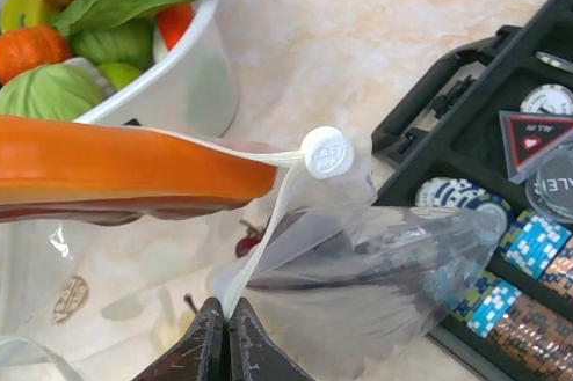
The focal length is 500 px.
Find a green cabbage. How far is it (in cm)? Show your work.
Position in the image: (120, 43)
Edge pixels: (68, 41), (151, 44)
Span in the image = sqrt((151 - 68)^2 + (44 - 41)^2) = 83 px
True span ≈ 8.4 cm
Depth = focal length * true span / span in the image = 500 * 8.4 / 83 = 50.6 cm
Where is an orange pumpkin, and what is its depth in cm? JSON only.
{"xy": [27, 48], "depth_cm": 47.3}
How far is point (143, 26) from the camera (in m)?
0.521
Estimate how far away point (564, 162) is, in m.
0.339
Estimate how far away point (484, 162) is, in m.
0.381
